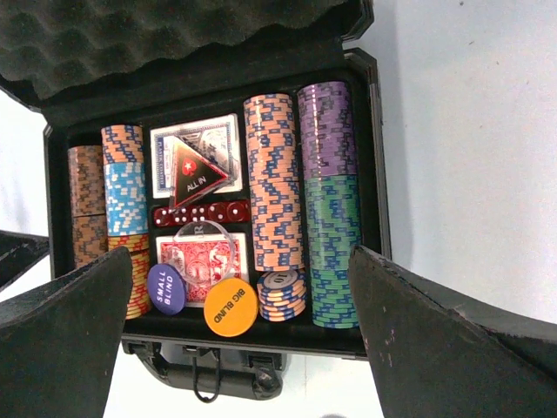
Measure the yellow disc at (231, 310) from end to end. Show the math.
Physical size ~ 4.7 cm
Edge pixels: (231, 278), (231, 336)
Apparent size = 336 - 278 = 58 px
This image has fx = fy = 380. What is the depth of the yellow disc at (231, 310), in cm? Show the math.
Distance = focal length * physical size / apparent size = 380 * 4.7 / 58 = 30.8 cm
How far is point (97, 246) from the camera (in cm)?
36.7
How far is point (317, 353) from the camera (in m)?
0.270
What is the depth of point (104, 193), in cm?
37.1
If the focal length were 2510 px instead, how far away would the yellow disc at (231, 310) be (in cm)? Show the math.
Distance = focal length * physical size / apparent size = 2510 * 4.7 / 58 = 203.4 cm
